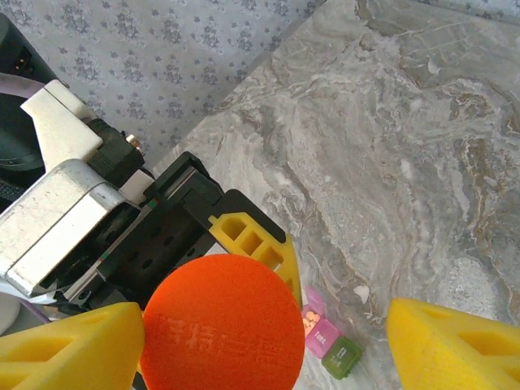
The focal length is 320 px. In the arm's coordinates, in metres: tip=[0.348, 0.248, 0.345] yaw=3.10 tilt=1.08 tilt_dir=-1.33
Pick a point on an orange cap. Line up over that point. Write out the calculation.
Orange cap: at (223, 317)
Spot straight below the gripper: (264, 315)
Offset right in the picture ≈ -0.010 m
Offset up in the picture ≈ 0.000 m
Picture right, in the arm's axes = (cos(yaw), sin(yaw)) = (cos(3.10), sin(3.10)) = (-0.999, 0.042)
Picture up, in the arm's axes = (-sin(yaw), cos(yaw)) = (-0.042, -0.999)
Move = offset right × picture right + offset up × picture up = -0.010 × (-0.999, 0.042) + 0.000 × (-0.042, -0.999) = (0.010, 0.000) m
Goal = tip + move = (0.348, 0.248) + (0.010, 0.000) = (0.358, 0.248) m
Distance to move = √(0.010² + 0.000²) = 0.010 m
Lined up before the move (within 0.02 m)? 0.010 < 0.02, so yes
